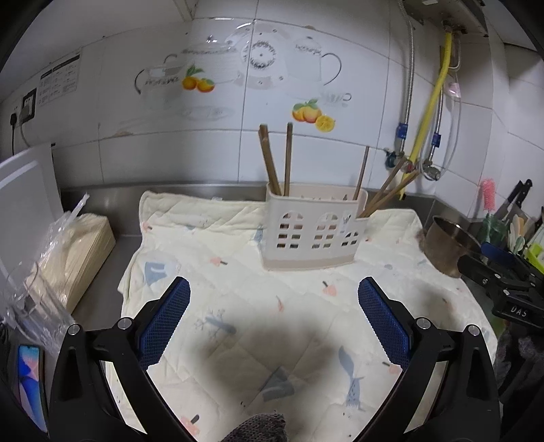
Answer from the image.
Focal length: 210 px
Operator: Find how much deeper the surface at column 436, row 149 is than the surface at column 223, row 74 in this image. Report lengths in metres. Digits only.
Robot: 0.168
Operator: Compare the depth of the white plastic utensil holder at column 313, row 231 and the cream quilted cloth at column 238, row 306. Which is farther?
Robot: white plastic utensil holder
Operator: the surface at column 420, row 187 vs the surface at column 298, row 392, which is further away
Robot: surface at column 420, row 187
Operator: whether the surface at column 420, row 315 is farther from the viewer than the surface at column 303, row 90
Return a boolean.
Robot: False
Operator: How far from the camera would you say the surface at column 269, row 267 is (metres)? Digits only.
Robot: 0.373
Operator: Please give distance of the surface at column 303, row 90 from the white plastic utensil holder at column 313, row 231. Report lengths in metres. Digits only.
Robot: 0.285
Operator: How far is the surface at column 223, row 74 from the cream quilted cloth at column 238, row 306 (metres)? Digits only.
Robot: 0.412
